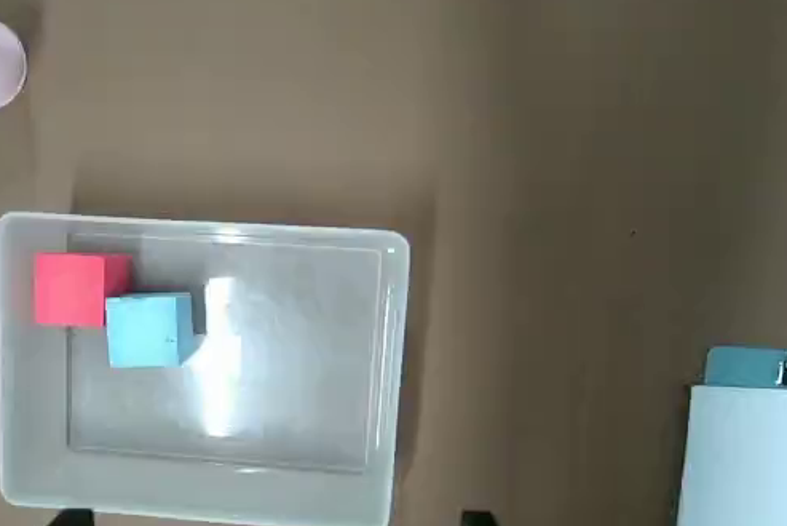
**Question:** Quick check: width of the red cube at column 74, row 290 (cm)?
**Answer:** ~8.1 cm

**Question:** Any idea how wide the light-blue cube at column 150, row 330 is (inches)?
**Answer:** ~2.8 in

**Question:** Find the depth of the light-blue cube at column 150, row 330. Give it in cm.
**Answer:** ~52.3 cm

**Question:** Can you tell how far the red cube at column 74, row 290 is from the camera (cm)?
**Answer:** ~52.2 cm

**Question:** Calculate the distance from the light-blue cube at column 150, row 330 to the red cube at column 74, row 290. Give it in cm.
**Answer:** ~7.3 cm

